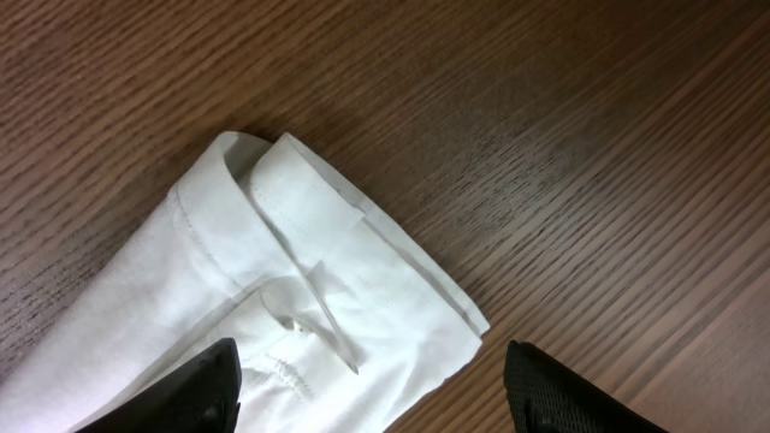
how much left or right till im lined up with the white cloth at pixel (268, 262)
1.8 inches left

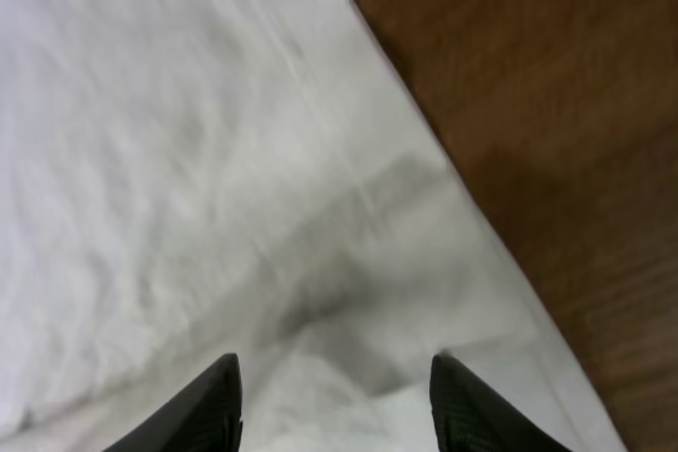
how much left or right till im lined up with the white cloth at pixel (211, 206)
1.7 inches left

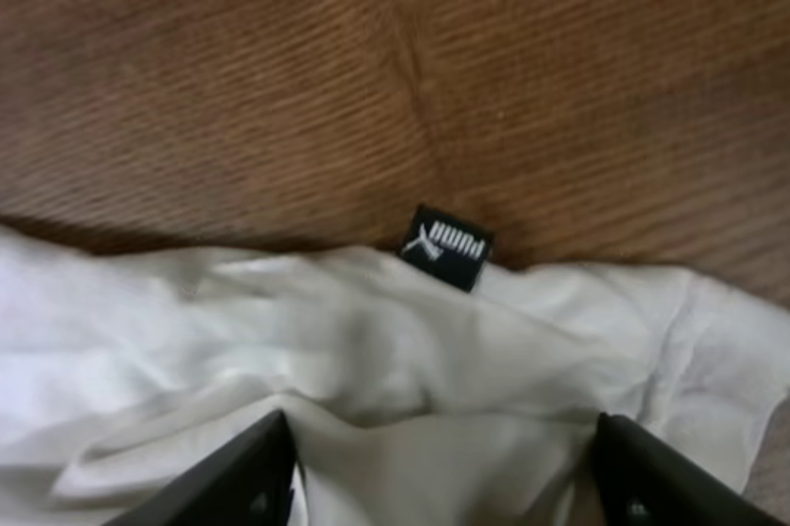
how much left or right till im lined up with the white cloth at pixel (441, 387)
0.1 inches left

